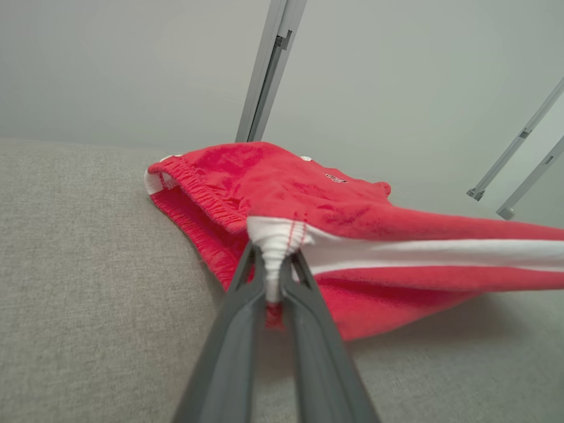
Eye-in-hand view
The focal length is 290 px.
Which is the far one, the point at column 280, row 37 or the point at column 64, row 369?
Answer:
Between the point at column 280, row 37 and the point at column 64, row 369, the one lying at greater depth is the point at column 280, row 37.
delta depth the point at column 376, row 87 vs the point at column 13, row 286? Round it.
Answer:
Taking the point at column 13, row 286 as the reference, the point at column 376, row 87 is farther away by 0.54 metres.
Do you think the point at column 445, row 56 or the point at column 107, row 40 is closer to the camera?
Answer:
Between the point at column 445, row 56 and the point at column 107, row 40, the lens is nearest to the point at column 107, row 40.
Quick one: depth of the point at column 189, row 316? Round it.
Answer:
Looking through the camera, the point at column 189, row 316 is about 0.16 metres away.
